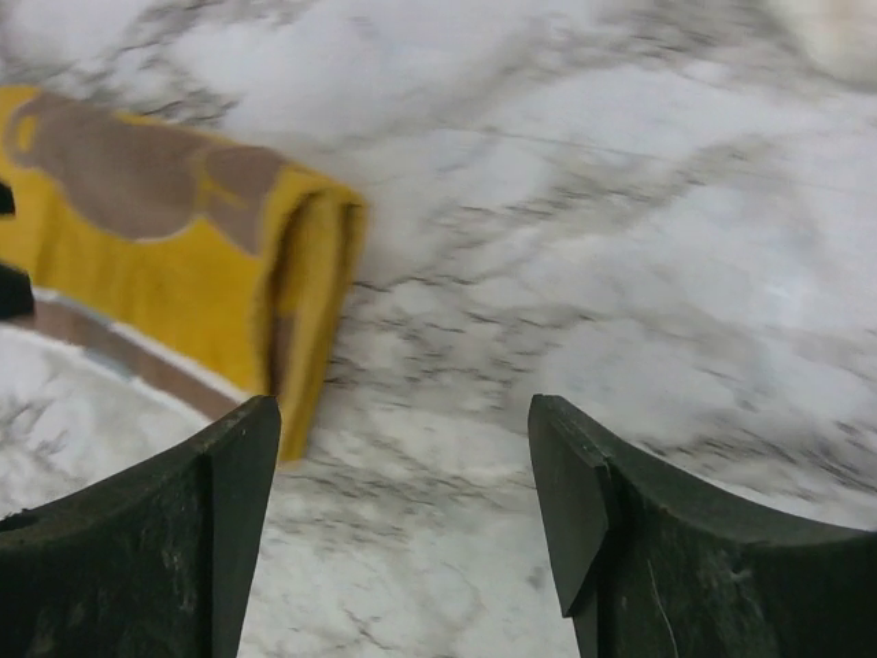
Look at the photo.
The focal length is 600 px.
1. how much left or right till im lined up with the towel at (182, 240)
Answer in centimetres. Spell it out.
eleven centimetres to the left
2. How far past the fingertips, in the pointing direction, is the towel at (182, 240)? Answer in centimetres. Spell it out.
fourteen centimetres
